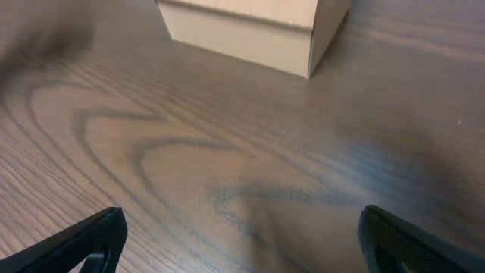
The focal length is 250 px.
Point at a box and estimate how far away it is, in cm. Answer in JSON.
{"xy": [275, 33], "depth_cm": 22.8}
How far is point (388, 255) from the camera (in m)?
0.080
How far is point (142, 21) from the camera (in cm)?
36.3
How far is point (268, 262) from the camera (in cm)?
17.3
